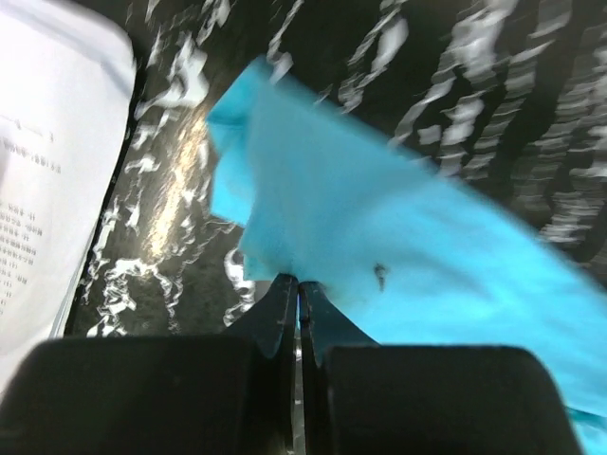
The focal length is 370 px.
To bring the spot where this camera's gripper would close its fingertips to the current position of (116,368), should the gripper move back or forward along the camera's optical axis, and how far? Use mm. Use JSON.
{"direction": "back", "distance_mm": 117}

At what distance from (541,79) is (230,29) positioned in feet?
0.690

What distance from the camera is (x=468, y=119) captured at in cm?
25.6

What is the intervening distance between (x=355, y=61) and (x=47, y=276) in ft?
0.863

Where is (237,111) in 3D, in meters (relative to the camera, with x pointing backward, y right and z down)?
(-0.237, -0.043, -0.077)

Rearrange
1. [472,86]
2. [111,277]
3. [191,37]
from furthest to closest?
[111,277] > [472,86] > [191,37]

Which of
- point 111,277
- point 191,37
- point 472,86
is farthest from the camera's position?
point 111,277

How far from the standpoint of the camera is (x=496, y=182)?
0.892ft

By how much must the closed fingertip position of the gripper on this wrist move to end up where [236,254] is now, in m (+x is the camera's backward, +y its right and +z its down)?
(-0.127, -0.049, -0.002)

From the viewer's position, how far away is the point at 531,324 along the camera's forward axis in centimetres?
30.1

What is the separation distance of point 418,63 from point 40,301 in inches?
12.48

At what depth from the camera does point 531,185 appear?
27.4cm

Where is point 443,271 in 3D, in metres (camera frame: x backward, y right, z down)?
(-0.282, 0.106, 0.031)

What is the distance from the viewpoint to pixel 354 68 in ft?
0.790

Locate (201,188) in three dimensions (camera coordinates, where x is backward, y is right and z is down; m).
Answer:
(-0.259, -0.072, -0.030)

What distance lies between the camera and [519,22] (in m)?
0.239

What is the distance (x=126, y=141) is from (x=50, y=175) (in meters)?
0.056

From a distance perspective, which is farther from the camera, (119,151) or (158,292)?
(158,292)

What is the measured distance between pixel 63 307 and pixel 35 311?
2.3cm

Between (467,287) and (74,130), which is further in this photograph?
(467,287)

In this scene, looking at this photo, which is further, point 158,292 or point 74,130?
point 158,292

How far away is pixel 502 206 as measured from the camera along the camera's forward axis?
0.278 meters

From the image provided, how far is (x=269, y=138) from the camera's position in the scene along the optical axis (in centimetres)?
23.2

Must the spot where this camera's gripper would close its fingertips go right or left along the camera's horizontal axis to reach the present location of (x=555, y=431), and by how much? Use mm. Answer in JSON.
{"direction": "right", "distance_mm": 22}

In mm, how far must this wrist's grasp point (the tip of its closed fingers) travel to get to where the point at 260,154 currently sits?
109

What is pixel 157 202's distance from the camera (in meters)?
0.260

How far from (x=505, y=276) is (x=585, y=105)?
13.4cm
